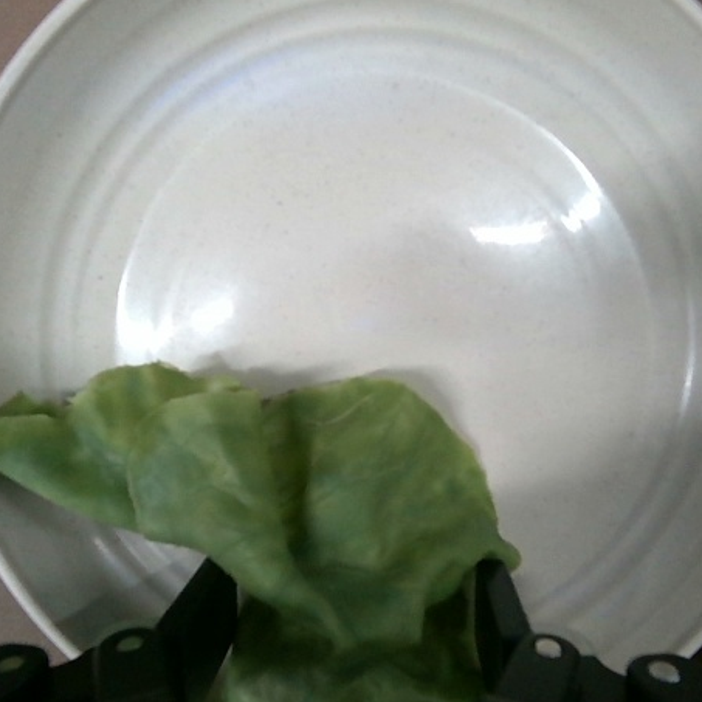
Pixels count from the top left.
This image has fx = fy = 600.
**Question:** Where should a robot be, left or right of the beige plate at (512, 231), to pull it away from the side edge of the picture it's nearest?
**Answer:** left

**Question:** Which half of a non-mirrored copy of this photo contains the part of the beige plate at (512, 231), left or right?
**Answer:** right

